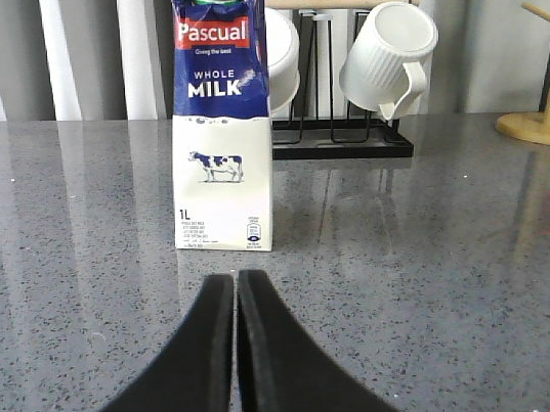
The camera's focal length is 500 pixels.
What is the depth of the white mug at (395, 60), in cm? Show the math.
Actual size ≈ 8.5 cm
Edges: (354, 41), (424, 73)
Size in pixels = √((424 - 354)² + (73 - 41)²) = 77 px
Depth = focal length × actual size / size in pixels = 500 × 8.5 / 77 = 55.2 cm
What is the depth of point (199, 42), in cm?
32.7
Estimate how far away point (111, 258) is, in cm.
38.9
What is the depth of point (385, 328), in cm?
30.6
